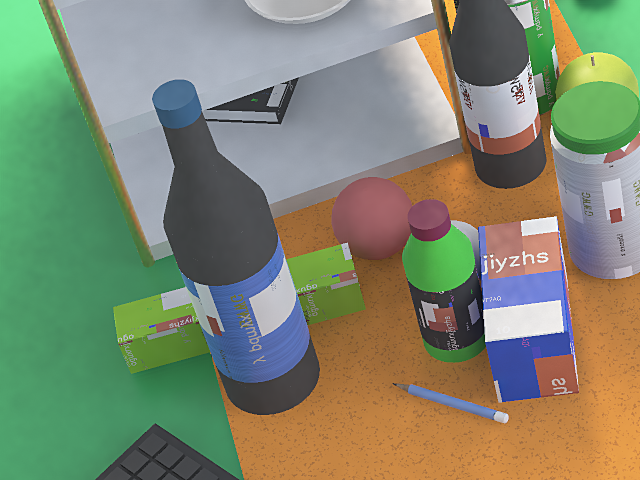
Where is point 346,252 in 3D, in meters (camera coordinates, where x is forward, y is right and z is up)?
(1.540, 0.021, -0.010)

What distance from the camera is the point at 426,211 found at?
4.639 feet

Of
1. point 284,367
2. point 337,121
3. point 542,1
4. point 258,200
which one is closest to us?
point 258,200

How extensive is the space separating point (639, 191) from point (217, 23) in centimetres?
37.2

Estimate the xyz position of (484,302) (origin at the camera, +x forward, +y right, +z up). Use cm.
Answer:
(143.1, 12.0, -4.6)

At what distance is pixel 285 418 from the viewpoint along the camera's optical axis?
148.9 centimetres

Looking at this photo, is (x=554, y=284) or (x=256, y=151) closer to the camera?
(x=554, y=284)

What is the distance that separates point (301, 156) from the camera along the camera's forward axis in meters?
1.657

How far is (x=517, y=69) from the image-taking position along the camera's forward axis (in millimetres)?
1522

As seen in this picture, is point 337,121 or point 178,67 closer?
point 178,67

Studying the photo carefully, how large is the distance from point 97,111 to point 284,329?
0.243m

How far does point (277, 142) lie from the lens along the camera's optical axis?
65.96 inches

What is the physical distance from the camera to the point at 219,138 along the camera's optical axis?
5.557 ft

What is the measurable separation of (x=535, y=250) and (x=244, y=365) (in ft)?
0.764

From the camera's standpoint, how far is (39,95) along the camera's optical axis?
181.2cm

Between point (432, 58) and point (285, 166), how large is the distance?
182mm

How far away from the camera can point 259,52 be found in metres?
1.546
